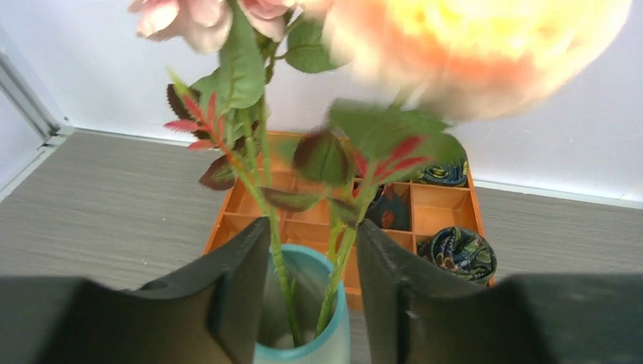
<question>For the vase seen at column 327, row 348 and the rose seen at column 195, row 19 to be equally far from the camera by moving only the vase seen at column 327, row 348, should the vase seen at column 327, row 348 go away from the camera or toward the camera?</question>
<answer>toward the camera</answer>
<question>If the camera pans left, will the rose seen at column 195, row 19 drift toward the middle of the frame?</question>
<answer>yes</answer>
<question>Suppose the image is rotated so its right edge becomes the top edge. Would the vase seen at column 327, row 348 be above or below the rose seen at column 195, row 19?</question>
<answer>above</answer>
